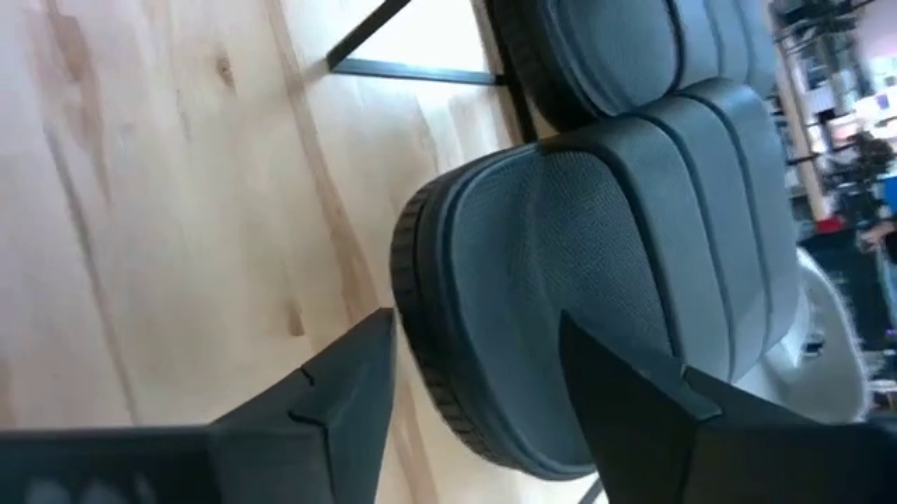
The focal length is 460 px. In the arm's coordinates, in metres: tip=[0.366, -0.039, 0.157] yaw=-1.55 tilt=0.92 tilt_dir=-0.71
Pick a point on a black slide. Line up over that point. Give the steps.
Black slide: pixel (618, 266)
Where the gripper would land: (490, 326)
Offset right in the image ≈ 0.036 m
Offset up in the image ≈ 0.017 m
Image right, in the arm's axes = (cos(yaw), sin(yaw)) = (cos(-1.55), sin(-1.55)) = (0.021, -1.000)
Image up, in the arm's axes = (-sin(yaw), cos(yaw)) = (1.000, 0.021)
Move = offset right × image right + offset up × image up = 0.036 × (0.021, -1.000) + 0.017 × (1.000, 0.021) = (0.018, -0.036) m
New position = tip + move = (0.366, -0.039) + (0.018, -0.036) = (0.384, -0.075) m
Distance to move = √(0.018² + (-0.036)²) = 0.040 m
Lined up before moving (within 0.02 m)? 0.040 ≥ 0.02, so no
